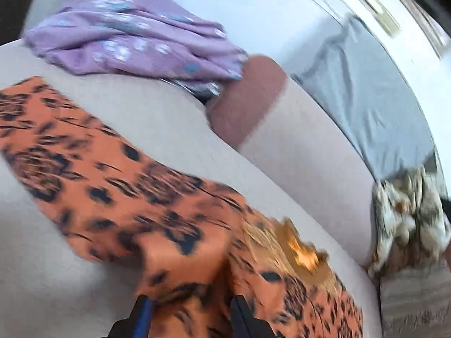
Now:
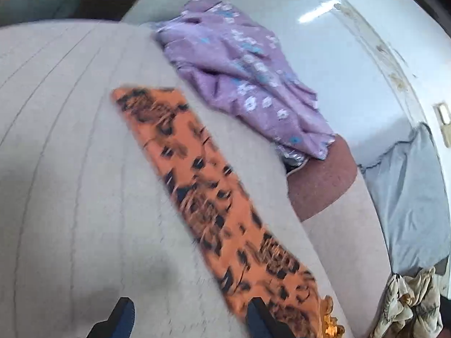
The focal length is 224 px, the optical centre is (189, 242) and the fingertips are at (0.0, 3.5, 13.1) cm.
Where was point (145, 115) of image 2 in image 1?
out of view
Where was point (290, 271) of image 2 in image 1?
[187, 193]
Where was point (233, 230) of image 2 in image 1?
[87, 172]
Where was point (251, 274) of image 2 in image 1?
[115, 208]
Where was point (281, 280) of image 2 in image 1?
[169, 205]
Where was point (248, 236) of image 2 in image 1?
[114, 172]
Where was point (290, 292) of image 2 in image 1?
[184, 214]
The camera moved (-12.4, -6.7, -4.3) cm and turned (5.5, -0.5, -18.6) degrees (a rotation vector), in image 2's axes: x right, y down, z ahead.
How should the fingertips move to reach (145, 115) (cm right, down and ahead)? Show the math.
In image 1: out of view, so can't triangulate
Depth by eye ≈ 21.8 cm
Right of the camera ≈ -5.0 cm
Down from the camera ≈ -14.3 cm
Offset = (right, down, depth) - fingertips = (-5.0, -14.3, 21.8) - (0.0, 3.5, 13.1) = (-5.0, -17.8, 8.7) cm
If I closed now, would that point be between the fingertips? no
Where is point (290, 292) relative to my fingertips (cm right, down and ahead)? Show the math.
In image 1: (184, 214)
Lens distortion: too large to triangulate
Depth by eye ≈ 24.7 cm
Right of the camera ≈ 12.2 cm
Down from the camera ≈ 6.1 cm
Offset = (right, down, depth) - fingertips = (12.2, 6.1, 24.7) - (0.0, 3.5, 13.1) = (12.2, 2.6, 11.6) cm
If I closed now, would that point be between the fingertips? no
